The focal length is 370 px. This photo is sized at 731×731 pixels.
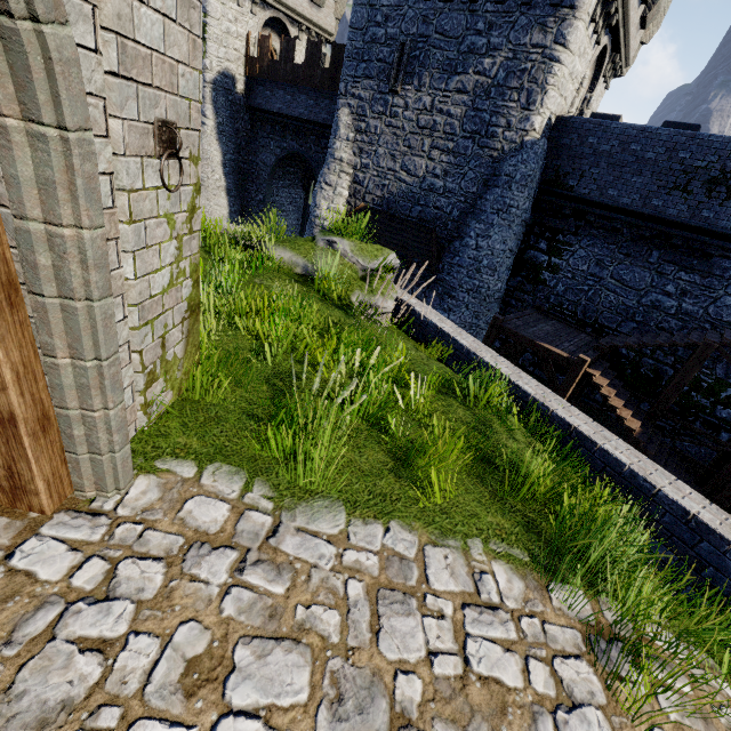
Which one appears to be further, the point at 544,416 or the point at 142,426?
the point at 544,416

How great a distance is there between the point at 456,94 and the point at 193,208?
1607cm

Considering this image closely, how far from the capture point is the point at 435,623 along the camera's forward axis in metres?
2.37

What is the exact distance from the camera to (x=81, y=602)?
6.62 feet

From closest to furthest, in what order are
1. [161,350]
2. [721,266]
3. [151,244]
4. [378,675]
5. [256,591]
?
[378,675]
[256,591]
[151,244]
[161,350]
[721,266]

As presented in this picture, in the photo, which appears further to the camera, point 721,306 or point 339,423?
point 721,306

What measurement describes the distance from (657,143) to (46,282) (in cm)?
1741

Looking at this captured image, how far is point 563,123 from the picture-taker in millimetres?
14305

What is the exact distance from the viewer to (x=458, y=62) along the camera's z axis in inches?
567

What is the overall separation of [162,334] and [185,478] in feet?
3.85

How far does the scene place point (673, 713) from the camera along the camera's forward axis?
2.25 metres

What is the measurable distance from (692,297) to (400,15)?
16.0 metres

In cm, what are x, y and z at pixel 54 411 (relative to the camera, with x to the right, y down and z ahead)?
(-187, 28, 220)

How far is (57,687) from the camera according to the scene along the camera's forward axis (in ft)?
5.64

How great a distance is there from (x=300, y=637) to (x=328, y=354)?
3129mm

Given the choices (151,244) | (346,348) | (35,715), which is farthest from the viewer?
(346,348)

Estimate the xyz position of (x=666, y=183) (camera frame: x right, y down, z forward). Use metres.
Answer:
(10.39, -6.29, 12.62)

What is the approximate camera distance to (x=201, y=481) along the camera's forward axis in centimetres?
284

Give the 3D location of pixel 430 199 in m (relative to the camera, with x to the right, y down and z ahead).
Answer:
(2.93, -7.55, 16.61)

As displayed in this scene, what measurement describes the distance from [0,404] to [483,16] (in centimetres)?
1861

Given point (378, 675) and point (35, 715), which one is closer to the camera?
point (35, 715)

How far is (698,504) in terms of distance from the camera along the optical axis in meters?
4.20

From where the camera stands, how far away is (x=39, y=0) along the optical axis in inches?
49.9
